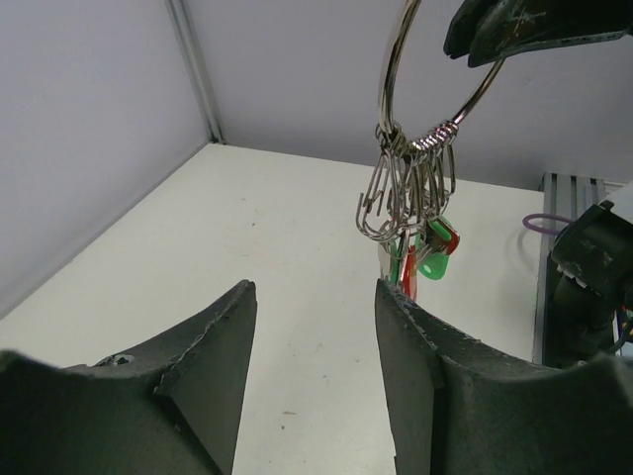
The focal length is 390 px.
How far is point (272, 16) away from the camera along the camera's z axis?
2.328 feet

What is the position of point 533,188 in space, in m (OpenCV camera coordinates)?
(0.402, -0.098, 0.714)

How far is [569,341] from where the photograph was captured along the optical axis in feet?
1.455

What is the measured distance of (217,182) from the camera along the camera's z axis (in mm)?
778

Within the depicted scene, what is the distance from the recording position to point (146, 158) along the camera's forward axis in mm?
792

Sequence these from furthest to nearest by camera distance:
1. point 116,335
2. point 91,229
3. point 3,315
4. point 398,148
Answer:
point 91,229 > point 3,315 > point 116,335 > point 398,148

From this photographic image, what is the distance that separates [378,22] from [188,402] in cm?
70.4

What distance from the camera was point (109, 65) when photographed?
26.64 inches

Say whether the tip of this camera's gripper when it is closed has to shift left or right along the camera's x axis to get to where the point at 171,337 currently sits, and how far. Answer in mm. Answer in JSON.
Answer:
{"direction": "left", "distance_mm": 34}

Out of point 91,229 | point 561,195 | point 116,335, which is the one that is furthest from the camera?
point 91,229

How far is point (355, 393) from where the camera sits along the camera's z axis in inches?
17.09

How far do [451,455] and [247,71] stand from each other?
0.855 metres

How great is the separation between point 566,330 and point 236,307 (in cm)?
47.2

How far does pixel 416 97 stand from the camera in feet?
2.284

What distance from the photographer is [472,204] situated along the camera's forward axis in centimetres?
64.6

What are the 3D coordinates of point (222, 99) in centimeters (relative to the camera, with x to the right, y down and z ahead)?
(-21.8, -32.6, 88.6)

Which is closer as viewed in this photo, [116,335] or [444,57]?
[116,335]

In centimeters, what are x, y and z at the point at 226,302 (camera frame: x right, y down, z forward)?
(-2.7, 1.8, 11.6)

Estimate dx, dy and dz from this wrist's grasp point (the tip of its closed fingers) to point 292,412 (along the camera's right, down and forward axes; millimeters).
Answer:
(-27, 171, 277)

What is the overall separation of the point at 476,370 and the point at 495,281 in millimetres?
508

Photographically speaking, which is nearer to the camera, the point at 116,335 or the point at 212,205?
the point at 116,335

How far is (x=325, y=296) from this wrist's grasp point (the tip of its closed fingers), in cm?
39.5

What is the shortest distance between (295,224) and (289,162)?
196mm

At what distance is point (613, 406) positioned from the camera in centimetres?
3.3

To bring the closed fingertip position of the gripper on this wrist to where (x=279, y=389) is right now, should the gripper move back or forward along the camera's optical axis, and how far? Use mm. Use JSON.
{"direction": "forward", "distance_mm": 298}

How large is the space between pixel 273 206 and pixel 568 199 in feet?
1.626
